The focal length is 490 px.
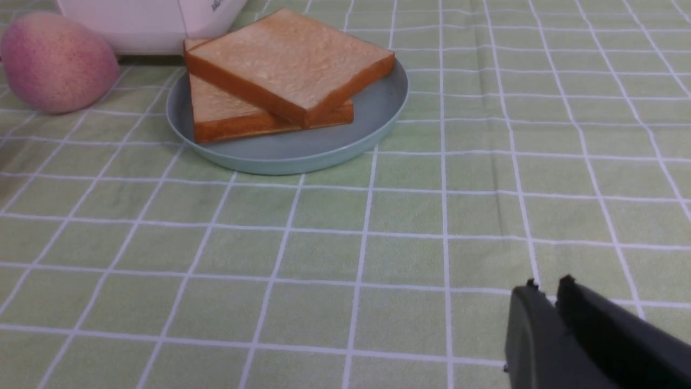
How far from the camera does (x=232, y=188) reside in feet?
1.08

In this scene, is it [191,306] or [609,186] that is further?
[609,186]

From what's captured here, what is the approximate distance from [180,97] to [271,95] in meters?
0.09

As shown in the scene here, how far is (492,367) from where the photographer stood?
0.746 feet

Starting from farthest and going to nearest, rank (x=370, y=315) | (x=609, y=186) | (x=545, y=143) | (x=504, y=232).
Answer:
(x=545, y=143)
(x=609, y=186)
(x=504, y=232)
(x=370, y=315)

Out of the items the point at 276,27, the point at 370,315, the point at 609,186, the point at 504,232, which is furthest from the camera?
the point at 276,27

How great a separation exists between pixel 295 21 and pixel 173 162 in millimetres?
160

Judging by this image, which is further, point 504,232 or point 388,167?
point 388,167

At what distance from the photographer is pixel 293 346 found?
24.2 cm

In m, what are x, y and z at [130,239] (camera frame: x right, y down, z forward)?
(-0.138, 0.022, 0.301)

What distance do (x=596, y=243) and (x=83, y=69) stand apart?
1.258 ft

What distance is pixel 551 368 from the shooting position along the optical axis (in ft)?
0.27

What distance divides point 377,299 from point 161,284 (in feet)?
0.40

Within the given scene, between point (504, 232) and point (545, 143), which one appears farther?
point (545, 143)

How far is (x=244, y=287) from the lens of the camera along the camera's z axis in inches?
10.60

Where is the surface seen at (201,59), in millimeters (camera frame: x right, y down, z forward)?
(-113, -106, 360)

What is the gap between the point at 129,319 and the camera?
0.851 ft

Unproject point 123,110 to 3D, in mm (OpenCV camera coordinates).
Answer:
(-192, -77, 407)

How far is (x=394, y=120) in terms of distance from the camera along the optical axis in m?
0.35

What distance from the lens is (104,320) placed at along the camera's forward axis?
259 millimetres

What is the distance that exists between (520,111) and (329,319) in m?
0.23

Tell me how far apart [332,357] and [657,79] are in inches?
13.89

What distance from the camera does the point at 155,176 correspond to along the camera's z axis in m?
0.34
